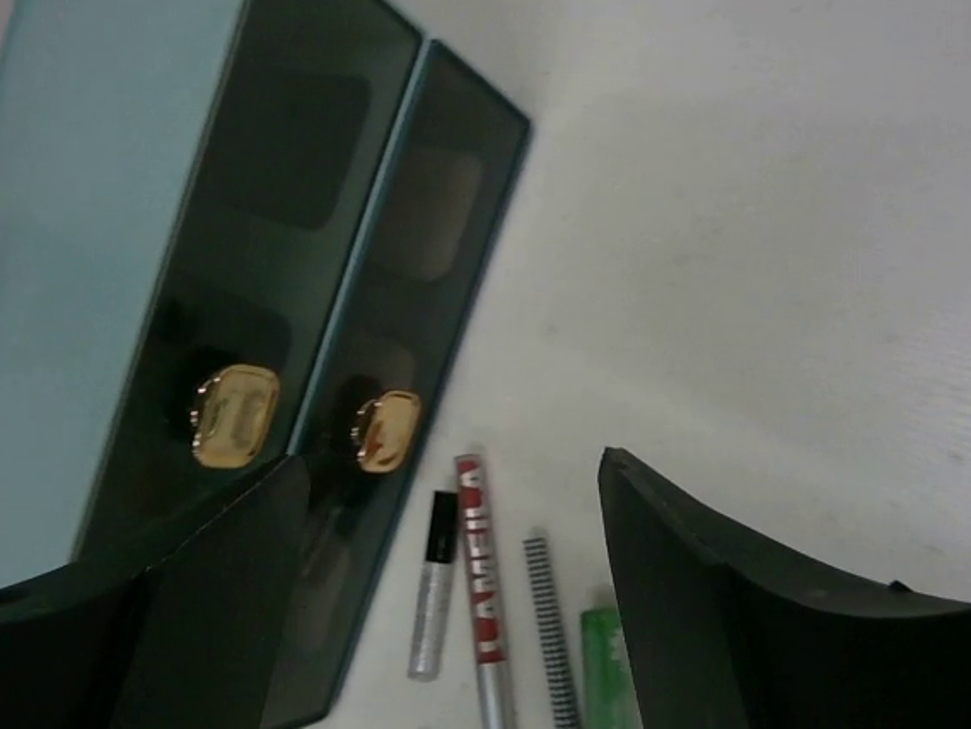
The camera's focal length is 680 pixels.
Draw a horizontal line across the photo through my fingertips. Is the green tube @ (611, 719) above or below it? In the photo, the green tube @ (611, 719) is below the fingertips.
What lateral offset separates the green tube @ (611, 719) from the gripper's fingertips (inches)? From here, 2.2 inches right.
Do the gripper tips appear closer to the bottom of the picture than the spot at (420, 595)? No.
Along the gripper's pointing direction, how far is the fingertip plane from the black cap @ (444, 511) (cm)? 7.9 centimeters in the pointing direction.
